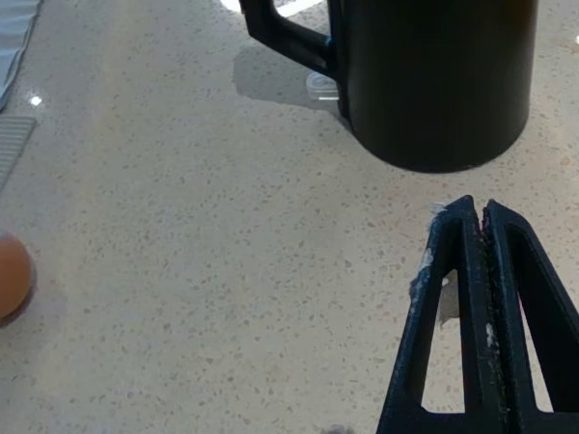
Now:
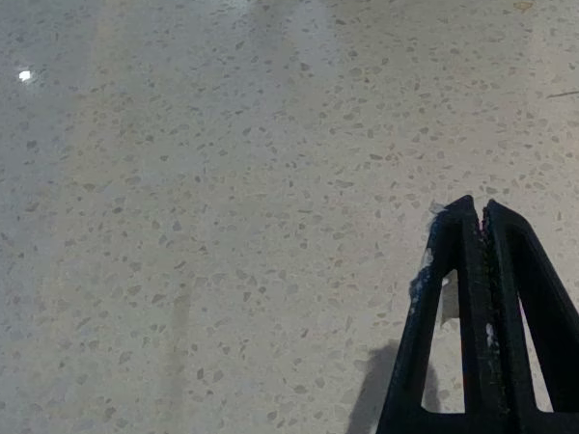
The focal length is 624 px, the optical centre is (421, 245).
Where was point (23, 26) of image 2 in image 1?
[147, 227]
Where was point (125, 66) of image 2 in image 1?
[223, 262]
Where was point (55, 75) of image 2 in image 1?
[175, 270]
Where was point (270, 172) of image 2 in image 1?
[329, 350]
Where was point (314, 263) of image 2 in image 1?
[361, 420]
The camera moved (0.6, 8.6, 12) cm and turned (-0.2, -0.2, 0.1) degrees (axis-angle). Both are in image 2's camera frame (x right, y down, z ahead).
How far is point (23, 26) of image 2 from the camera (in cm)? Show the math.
In image 1: (147, 227)
Lens distortion: small
With the camera's turn undone = (147, 227) rotated by (0.2, 0.2, -0.1) degrees = (150, 225)
Shift in y = 225 - 26 = 199 px
Pixels from centre = 225 - 245 = -20 px
Depth = (focal length * move down - pixels from centre * move ahead) / shift = (624 * 8.6 - (-20) * 12) / 199 = (5366.4 - (-240)) / 199 = 5606.4 / 199 = 28.2 cm
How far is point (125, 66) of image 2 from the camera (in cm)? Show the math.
In image 1: (223, 262)
Lens distortion: small
With the camera's turn undone = (223, 262) rotated by (0.2, 0.2, -0.1) degrees = (225, 260)
Shift in y = 260 - 66 = 194 px
Pixels from centre = 260 - 245 = 15 px
Depth = (focal length * move down - pixels from centre * move ahead) / shift = (624 * 8.6 - 15 * 12) / 194 = (5366.4 - 180) / 194 = 5186.4 / 194 = 26.7 cm
